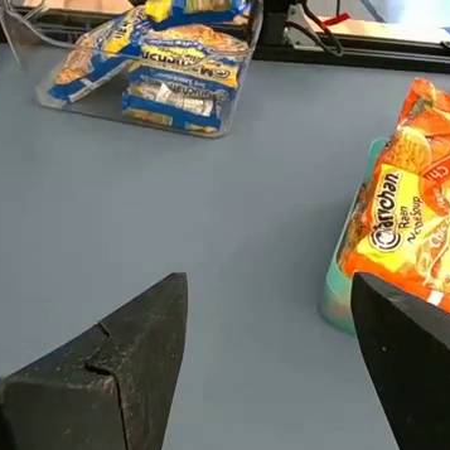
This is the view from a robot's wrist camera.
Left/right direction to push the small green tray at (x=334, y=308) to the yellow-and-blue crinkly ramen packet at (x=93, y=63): left.
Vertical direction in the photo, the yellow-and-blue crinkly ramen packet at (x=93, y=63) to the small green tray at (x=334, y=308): down.
